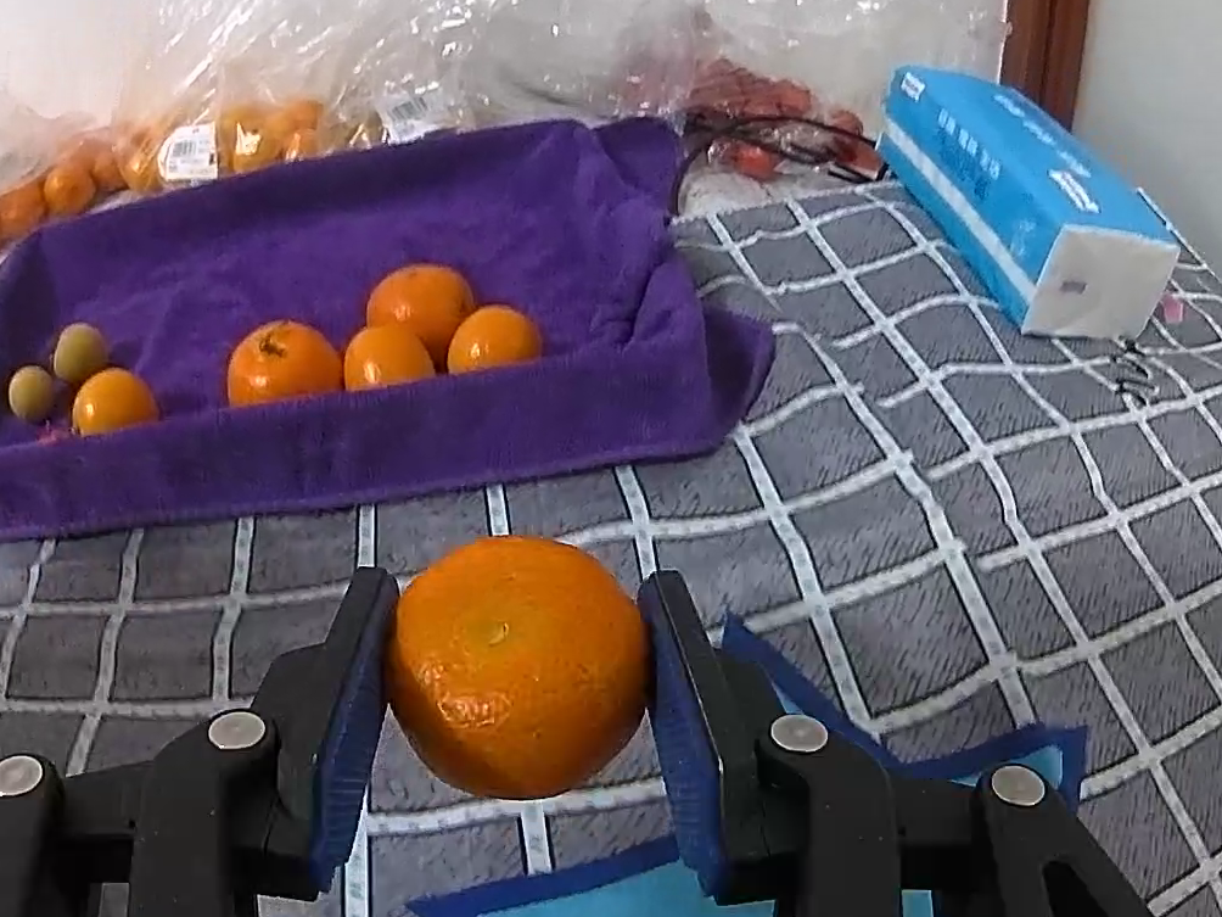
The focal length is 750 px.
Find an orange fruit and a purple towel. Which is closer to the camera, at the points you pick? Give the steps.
Orange fruit: pixel (520, 661), depth ≈ 9.3 cm
Purple towel: pixel (548, 216), depth ≈ 35.8 cm
Compare the depths: 9.3 < 35.8
Closer: orange fruit
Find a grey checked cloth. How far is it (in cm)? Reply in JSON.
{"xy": [980, 529], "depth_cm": 19.4}
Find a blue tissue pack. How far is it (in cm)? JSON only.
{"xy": [1075, 253], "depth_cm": 22.8}
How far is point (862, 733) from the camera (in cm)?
15.8
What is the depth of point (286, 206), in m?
0.39
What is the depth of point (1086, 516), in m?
0.19
